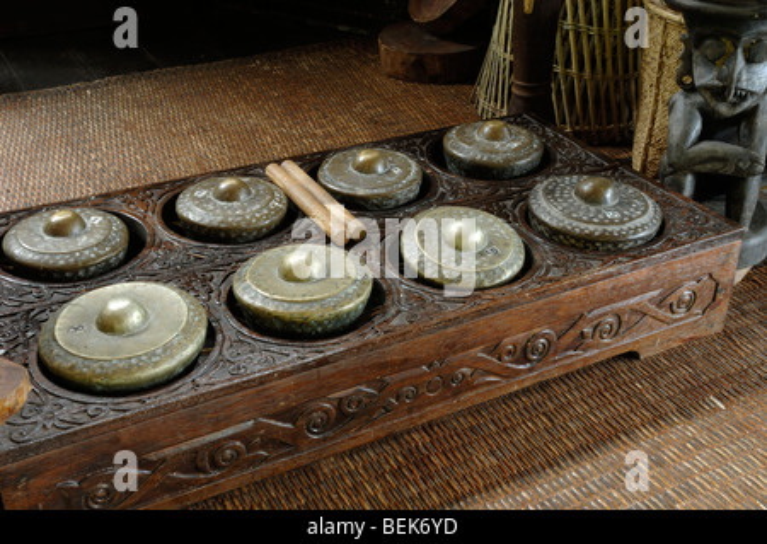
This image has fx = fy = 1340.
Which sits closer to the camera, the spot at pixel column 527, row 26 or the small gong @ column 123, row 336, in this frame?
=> the small gong @ column 123, row 336
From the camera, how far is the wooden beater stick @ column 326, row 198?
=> approx. 1.79m
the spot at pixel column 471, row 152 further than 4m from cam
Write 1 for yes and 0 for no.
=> 0
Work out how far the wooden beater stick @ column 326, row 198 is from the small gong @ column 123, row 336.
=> approx. 0.38m
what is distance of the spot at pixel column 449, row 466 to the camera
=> approx. 1.68m
